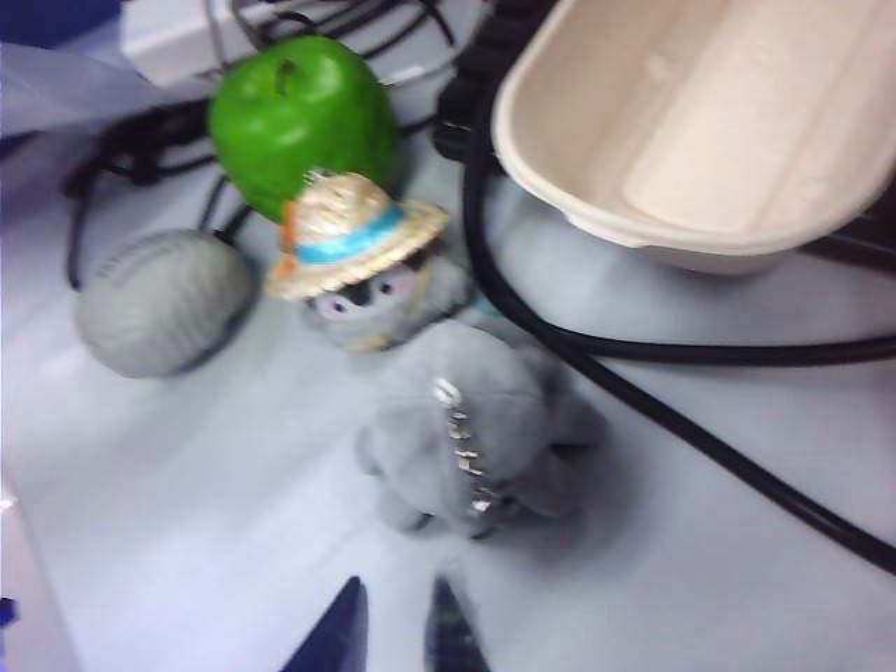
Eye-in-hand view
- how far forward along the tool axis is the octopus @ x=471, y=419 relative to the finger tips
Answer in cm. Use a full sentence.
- The approach-axis offset between the TCP and the octopus @ x=471, y=419 is 8.5 centimetres.
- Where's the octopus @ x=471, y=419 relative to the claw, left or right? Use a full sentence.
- In this image, the octopus @ x=471, y=419 sits on the gripper's right.
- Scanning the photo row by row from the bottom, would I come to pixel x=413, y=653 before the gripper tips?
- Yes.
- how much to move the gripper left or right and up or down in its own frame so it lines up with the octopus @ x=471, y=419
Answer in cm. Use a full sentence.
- Aligning the claw with the octopus @ x=471, y=419 in the gripper frame takes 1.2 centimetres right and 3.8 centimetres down.
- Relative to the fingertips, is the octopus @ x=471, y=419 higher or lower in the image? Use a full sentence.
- In the image, the octopus @ x=471, y=419 appears higher than the fingertips.
